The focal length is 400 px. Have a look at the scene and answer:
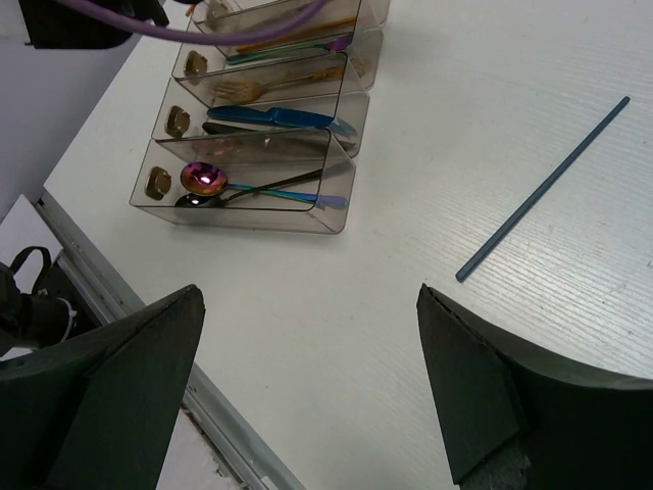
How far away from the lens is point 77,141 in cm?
64.7

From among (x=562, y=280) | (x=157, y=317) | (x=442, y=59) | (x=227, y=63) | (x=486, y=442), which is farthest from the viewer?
(x=227, y=63)

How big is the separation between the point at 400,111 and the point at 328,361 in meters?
0.25

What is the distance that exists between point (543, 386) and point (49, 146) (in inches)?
31.61

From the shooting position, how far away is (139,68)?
62.5 cm

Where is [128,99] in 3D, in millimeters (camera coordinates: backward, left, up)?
(-614, 308, 235)

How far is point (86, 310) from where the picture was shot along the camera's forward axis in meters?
0.50

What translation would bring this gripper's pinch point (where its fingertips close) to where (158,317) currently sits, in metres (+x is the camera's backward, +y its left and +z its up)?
(0.041, 0.040, -0.002)

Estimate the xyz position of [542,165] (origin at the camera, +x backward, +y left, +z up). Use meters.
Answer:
(-0.315, -0.171, 0.068)

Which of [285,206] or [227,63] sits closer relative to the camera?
[285,206]

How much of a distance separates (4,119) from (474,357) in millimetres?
765

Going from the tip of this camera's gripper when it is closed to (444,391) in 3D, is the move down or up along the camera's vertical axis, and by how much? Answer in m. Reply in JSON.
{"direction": "down", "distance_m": 0.024}

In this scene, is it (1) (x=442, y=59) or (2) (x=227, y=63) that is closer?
(1) (x=442, y=59)

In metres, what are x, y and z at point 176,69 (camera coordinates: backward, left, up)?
(-0.466, 0.178, 0.213)

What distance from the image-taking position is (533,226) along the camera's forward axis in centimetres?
30.6

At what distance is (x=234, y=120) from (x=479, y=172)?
11.81 inches

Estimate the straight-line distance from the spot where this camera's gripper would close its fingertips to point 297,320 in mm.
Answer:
229

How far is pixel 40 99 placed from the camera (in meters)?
0.62

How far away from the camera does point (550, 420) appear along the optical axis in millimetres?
62

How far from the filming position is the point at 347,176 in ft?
1.23

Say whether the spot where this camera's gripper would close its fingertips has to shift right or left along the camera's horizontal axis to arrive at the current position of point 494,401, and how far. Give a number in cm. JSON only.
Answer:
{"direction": "right", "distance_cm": 4.1}

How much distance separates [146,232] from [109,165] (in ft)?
0.52

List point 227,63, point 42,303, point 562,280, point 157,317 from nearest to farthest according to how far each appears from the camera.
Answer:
point 157,317
point 562,280
point 42,303
point 227,63

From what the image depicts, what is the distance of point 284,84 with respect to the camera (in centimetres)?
46.4

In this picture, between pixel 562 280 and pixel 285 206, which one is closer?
pixel 562 280

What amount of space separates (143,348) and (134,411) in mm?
15

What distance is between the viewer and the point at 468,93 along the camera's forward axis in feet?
1.19
